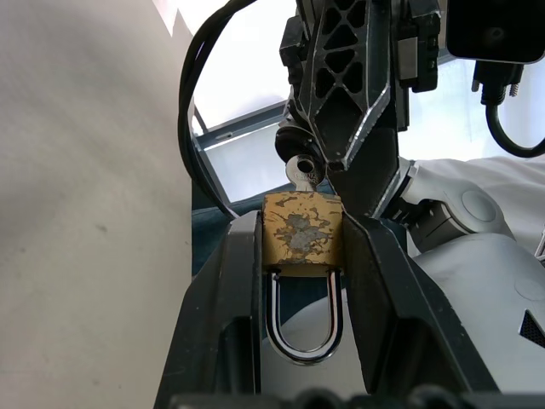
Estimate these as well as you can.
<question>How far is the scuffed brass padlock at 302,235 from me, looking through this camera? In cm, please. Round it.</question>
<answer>9</answer>
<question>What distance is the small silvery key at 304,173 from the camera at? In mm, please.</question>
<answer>108</answer>
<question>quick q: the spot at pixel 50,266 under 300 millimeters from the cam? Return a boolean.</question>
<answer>true</answer>
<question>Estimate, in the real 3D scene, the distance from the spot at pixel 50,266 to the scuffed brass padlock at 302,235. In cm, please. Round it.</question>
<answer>13</answer>
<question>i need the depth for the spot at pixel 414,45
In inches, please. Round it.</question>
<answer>5</answer>
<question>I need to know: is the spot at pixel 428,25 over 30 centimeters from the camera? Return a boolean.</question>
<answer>false</answer>
